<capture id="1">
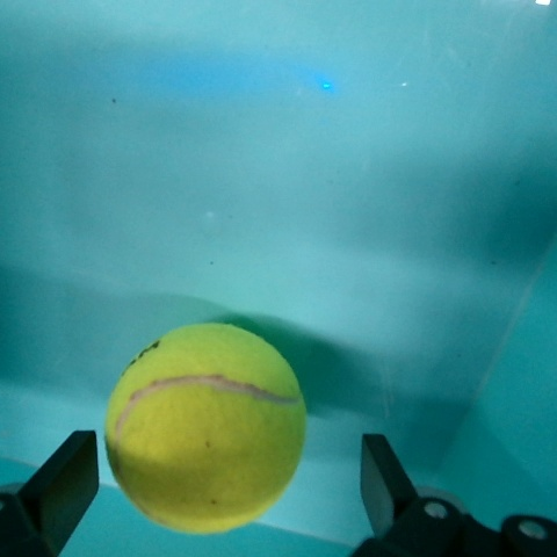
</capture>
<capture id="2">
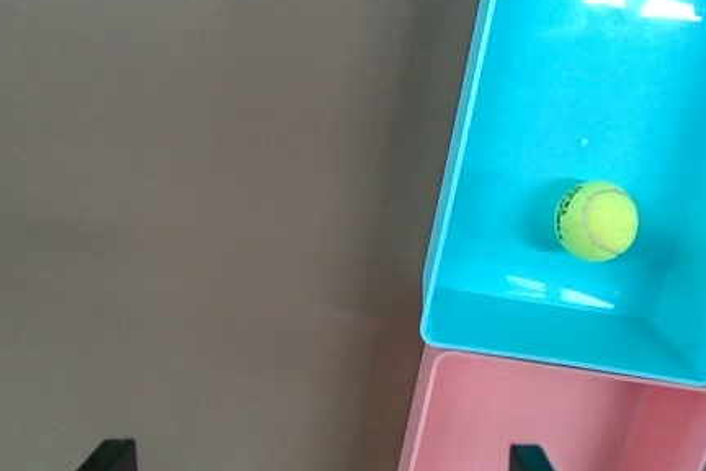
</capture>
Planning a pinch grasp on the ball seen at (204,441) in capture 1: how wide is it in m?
About 0.064 m.
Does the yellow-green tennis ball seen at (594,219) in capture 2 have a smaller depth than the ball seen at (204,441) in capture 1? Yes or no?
No.
